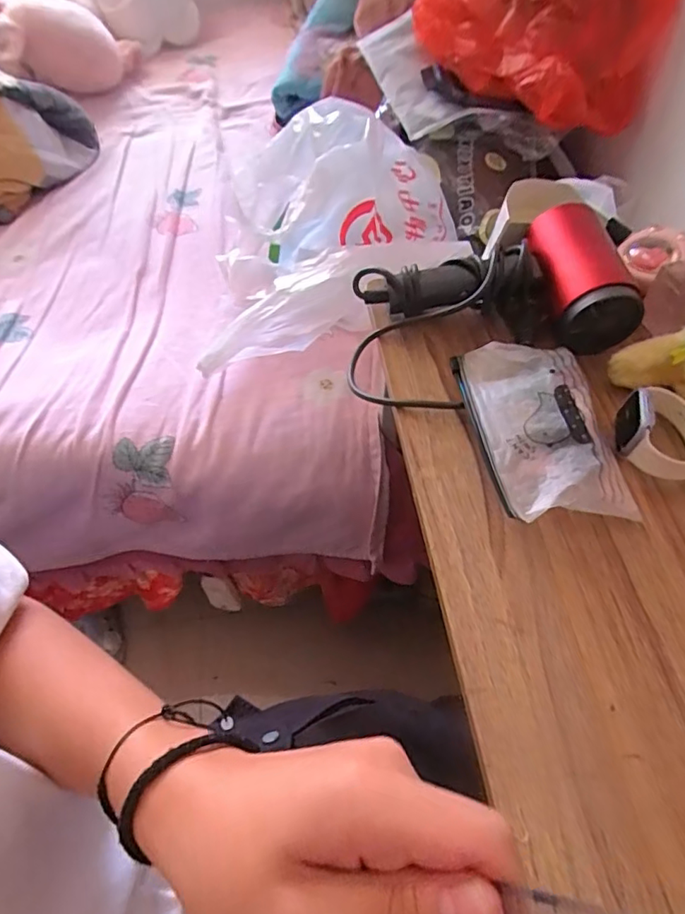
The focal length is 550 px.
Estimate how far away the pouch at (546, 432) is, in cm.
41.9
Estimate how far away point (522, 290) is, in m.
0.46
